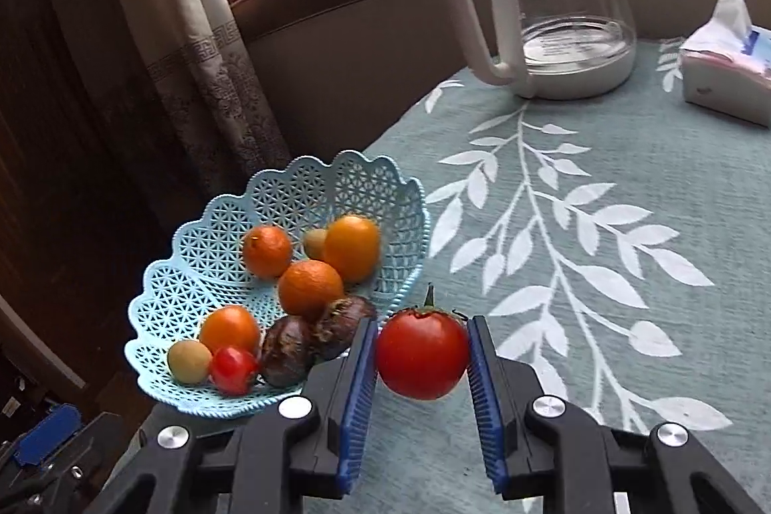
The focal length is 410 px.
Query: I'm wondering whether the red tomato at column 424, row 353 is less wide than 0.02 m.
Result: No.
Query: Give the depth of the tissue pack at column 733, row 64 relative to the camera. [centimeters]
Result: About 25.1 cm from the camera.
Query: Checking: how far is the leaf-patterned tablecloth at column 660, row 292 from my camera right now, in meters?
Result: I'd say 0.197 m.
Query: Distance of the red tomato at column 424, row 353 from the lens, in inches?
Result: 4.4 in from the camera.
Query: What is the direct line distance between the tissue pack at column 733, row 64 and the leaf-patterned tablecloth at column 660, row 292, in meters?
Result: Roughly 0.221 m.
